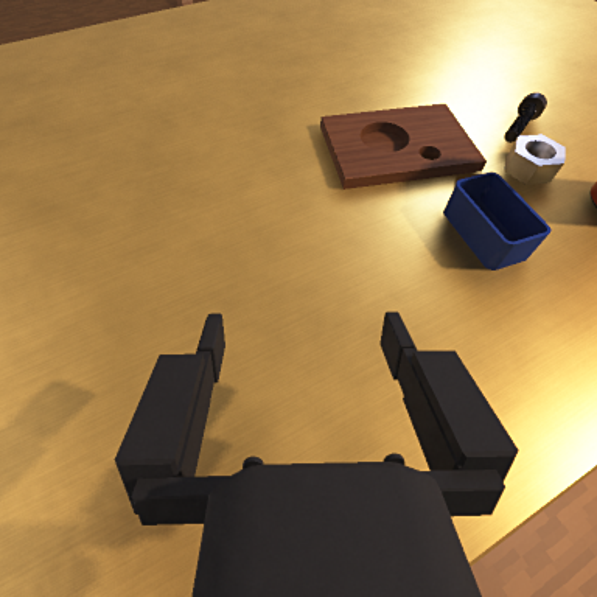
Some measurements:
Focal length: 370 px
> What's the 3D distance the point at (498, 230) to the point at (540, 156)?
roughly 134 mm
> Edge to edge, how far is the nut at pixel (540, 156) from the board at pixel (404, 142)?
roughly 20 mm
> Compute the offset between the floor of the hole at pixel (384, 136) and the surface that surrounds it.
roughly 10 mm
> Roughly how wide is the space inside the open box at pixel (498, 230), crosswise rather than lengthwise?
roughly 33 mm
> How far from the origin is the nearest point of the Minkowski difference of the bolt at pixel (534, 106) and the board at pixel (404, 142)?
roughly 32 mm
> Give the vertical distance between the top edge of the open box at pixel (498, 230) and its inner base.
roughly 27 mm
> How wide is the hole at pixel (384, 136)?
roughly 45 mm
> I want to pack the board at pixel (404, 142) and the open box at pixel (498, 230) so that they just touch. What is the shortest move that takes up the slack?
roughly 33 mm
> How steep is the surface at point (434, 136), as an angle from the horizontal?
roughly 0 degrees
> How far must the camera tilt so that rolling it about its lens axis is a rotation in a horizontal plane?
roughly 32 degrees
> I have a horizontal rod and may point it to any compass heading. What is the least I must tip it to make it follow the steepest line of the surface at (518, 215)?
roughly 90 degrees
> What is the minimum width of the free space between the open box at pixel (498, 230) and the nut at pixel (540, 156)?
roughly 47 mm
